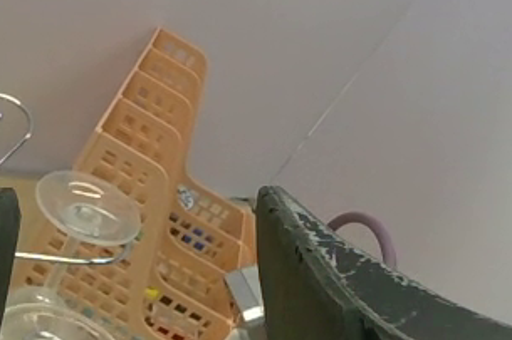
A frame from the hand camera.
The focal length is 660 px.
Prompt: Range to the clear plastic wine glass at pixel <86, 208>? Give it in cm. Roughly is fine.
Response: The clear plastic wine glass at pixel <86, 208> sits about 40 cm away.

